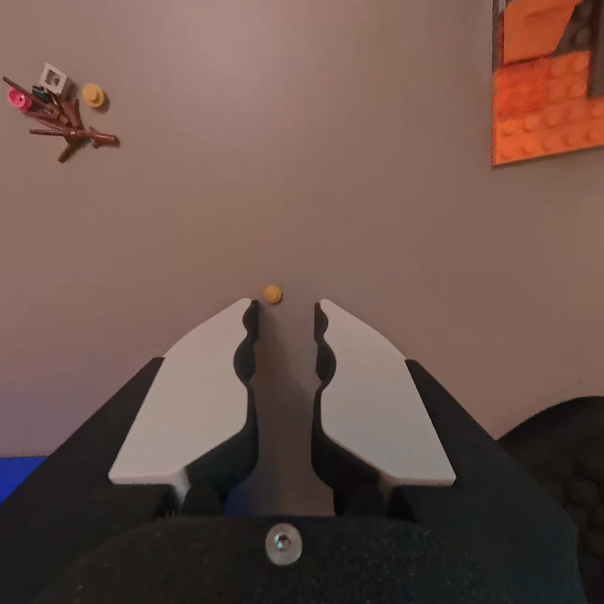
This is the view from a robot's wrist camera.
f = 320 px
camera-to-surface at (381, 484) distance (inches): 2.4
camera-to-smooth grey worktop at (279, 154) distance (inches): 5.3
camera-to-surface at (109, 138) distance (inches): 5.1
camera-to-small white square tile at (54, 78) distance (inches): 4.9
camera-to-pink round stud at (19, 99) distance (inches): 4.9
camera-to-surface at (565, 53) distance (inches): 5.0
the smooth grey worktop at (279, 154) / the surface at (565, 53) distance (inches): 4.3
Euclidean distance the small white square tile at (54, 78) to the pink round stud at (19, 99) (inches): 0.6
